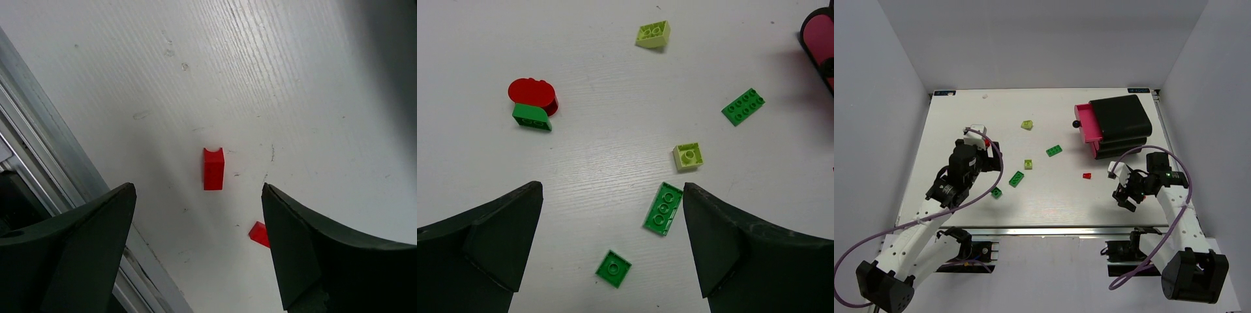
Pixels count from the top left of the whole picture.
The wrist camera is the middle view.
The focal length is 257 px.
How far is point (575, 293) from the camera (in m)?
0.308
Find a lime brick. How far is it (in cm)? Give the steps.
Pixel: (687, 156)
Endpoints: (674, 159), (701, 153)
Size in pixels = √((701 − 674)² + (159 − 153)²) = 28 px
True size ≈ 3.8 cm
Depth = focal length × true size ÷ size in pixels = 257 × 3.8 ÷ 28 = 34.9 cm
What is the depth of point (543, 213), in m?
0.332
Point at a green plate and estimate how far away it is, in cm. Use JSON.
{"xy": [662, 207], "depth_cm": 34.0}
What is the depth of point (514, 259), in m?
0.113
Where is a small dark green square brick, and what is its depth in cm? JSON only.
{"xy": [613, 268], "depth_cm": 30.8}
